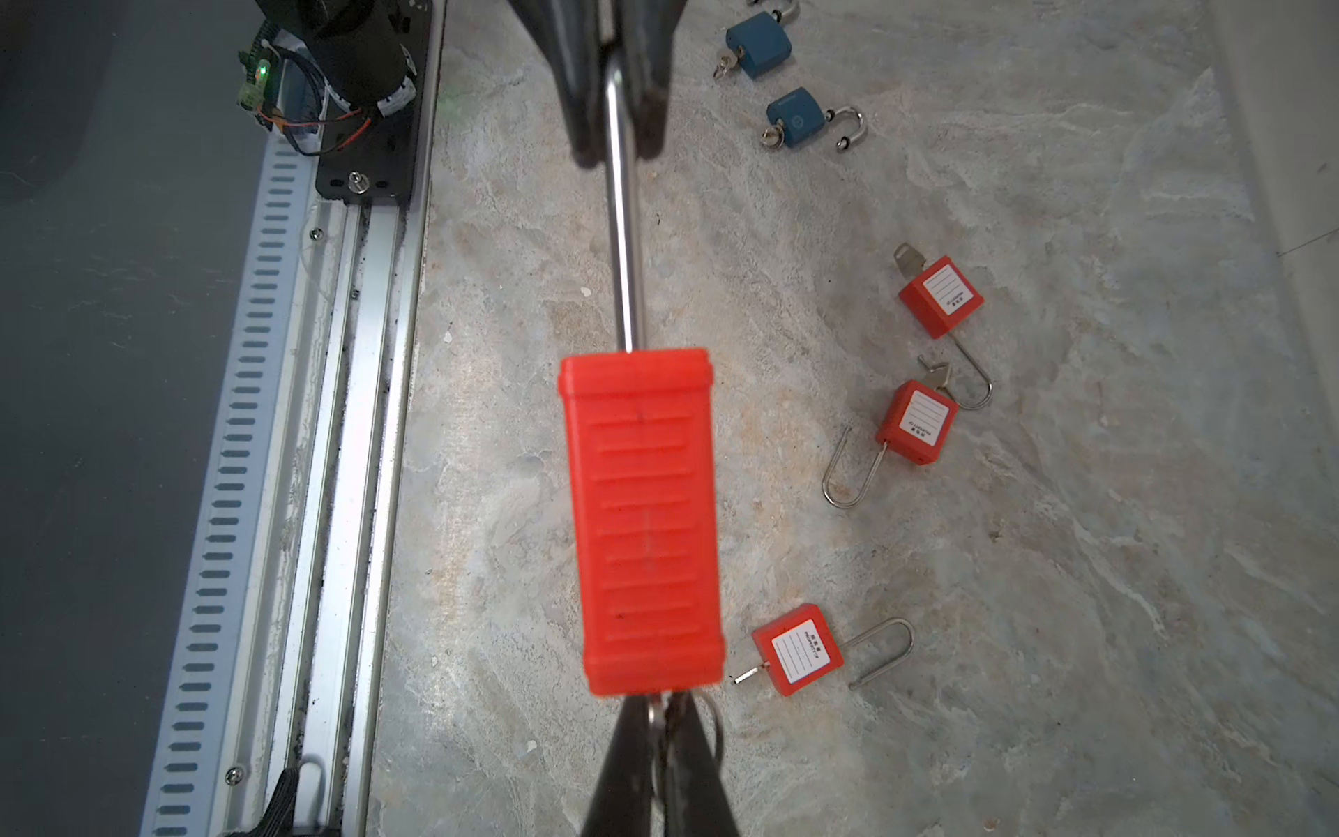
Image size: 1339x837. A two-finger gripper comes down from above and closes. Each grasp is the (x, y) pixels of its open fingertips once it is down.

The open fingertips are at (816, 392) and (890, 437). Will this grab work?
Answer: No

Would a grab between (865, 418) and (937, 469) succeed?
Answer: Yes

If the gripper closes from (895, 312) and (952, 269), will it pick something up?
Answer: Yes

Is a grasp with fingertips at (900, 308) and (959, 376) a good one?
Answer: No

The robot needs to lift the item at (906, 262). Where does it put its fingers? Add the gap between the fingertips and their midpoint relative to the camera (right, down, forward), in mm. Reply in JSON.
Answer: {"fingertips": [[888, 246], [965, 326]], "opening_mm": 85, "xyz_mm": [225, -124, 376]}

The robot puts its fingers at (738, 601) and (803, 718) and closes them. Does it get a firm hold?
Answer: Yes

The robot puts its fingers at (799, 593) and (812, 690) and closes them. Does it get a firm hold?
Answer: Yes

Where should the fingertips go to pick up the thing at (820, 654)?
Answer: [[747, 670], [835, 622]]

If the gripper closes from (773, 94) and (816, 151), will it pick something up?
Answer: Yes

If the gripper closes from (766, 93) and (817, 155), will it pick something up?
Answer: Yes

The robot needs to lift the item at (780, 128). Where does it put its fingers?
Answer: [[778, 94], [818, 146]]

